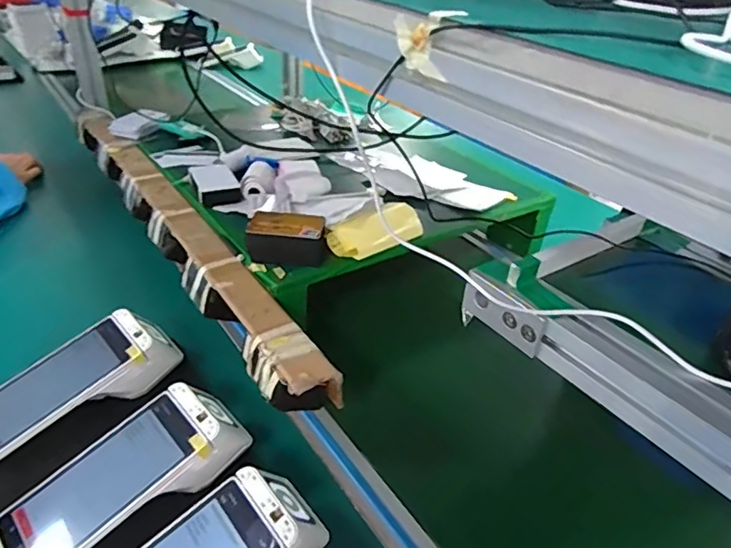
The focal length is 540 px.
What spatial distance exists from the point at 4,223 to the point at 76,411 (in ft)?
1.644

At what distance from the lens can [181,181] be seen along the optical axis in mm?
802

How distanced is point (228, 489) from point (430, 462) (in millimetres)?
422

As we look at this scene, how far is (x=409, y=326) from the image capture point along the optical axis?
2.703ft

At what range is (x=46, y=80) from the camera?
1.596 metres

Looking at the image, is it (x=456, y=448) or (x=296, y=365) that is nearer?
(x=296, y=365)

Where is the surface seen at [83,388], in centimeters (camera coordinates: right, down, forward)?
(-27.9, 11.3, 53.8)

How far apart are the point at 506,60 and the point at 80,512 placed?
468 mm

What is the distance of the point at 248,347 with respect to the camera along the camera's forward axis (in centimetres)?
54.4

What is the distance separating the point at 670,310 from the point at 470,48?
1.177 feet

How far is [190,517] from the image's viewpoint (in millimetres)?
429

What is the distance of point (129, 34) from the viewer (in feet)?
5.643

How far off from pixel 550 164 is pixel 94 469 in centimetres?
44.4

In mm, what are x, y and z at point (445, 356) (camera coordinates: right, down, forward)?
(119, 124, 810)

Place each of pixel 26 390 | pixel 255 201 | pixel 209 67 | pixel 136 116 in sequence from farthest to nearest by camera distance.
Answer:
pixel 209 67, pixel 136 116, pixel 255 201, pixel 26 390

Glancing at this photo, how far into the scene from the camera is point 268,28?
179.2cm

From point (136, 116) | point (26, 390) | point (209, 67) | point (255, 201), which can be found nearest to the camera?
point (26, 390)

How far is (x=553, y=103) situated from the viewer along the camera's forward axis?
0.892 feet

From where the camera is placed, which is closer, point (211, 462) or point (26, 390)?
point (211, 462)

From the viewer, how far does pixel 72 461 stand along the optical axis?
47.7cm

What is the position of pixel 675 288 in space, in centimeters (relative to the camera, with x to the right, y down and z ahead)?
(29.7, 1.4, 52.1)

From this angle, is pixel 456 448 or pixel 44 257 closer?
pixel 456 448

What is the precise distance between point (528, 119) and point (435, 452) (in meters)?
0.611
